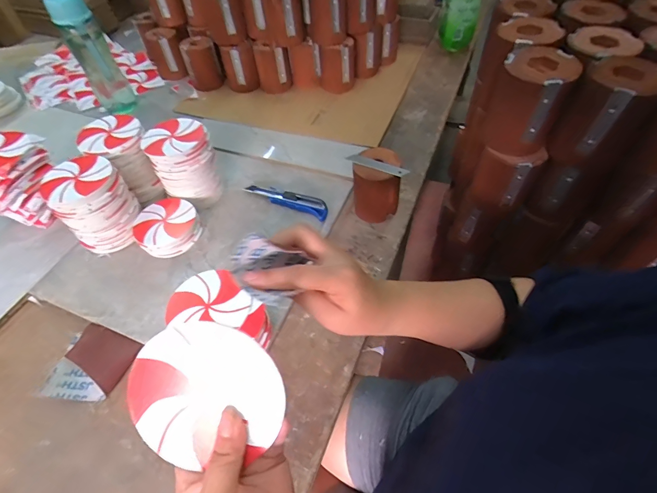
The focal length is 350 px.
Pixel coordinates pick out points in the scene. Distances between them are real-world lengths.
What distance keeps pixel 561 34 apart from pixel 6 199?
32.47 inches

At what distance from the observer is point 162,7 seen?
84.4 centimetres

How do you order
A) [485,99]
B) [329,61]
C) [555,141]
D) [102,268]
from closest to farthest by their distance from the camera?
[555,141] → [485,99] → [102,268] → [329,61]

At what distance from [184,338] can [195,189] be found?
1.392ft

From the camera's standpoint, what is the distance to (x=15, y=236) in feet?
1.989

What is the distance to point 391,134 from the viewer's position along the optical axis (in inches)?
29.34

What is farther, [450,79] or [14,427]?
[450,79]

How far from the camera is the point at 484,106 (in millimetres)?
492

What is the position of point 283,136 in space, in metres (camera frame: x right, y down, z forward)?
(-0.095, -0.234, 0.737)

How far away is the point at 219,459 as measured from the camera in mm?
209

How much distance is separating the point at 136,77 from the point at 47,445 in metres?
0.868

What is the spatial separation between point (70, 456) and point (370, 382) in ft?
1.317

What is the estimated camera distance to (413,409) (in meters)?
0.484

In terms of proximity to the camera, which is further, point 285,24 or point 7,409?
point 285,24

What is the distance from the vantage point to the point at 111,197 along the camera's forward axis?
1.713 feet

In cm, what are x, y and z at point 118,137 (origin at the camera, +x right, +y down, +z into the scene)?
(-34.5, -18.0, 57.3)

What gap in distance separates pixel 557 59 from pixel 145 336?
62.5 centimetres

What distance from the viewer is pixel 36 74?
944mm

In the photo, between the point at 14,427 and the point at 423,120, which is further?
the point at 423,120

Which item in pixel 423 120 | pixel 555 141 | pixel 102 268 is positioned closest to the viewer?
pixel 555 141

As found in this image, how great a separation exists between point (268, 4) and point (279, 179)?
1.272ft

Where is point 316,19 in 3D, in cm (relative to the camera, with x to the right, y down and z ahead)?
(-2.7, -50.3, 77.1)

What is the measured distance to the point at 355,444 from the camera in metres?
0.488
